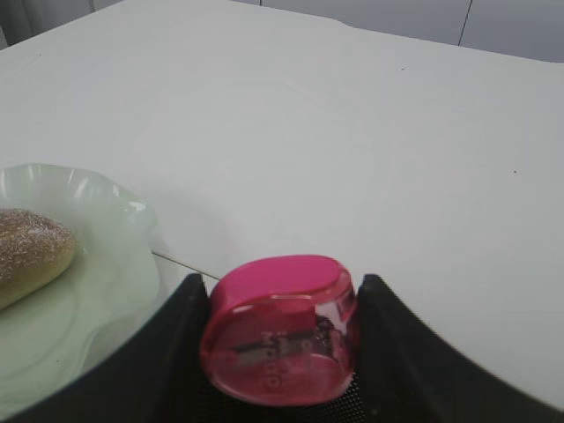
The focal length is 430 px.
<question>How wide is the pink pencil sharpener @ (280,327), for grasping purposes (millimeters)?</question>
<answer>36</answer>
